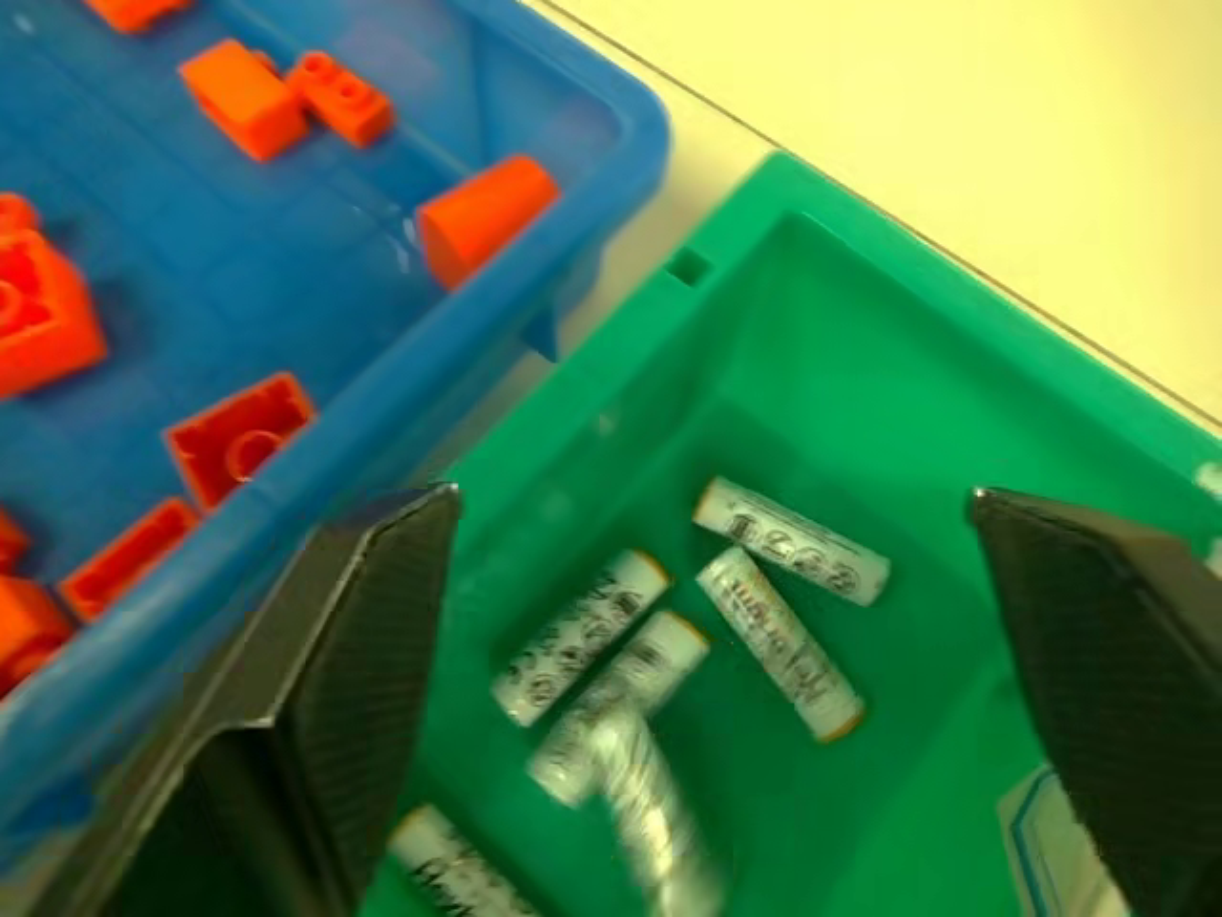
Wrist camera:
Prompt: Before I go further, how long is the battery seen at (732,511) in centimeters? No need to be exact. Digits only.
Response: 5

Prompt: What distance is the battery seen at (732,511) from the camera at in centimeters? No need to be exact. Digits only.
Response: 20

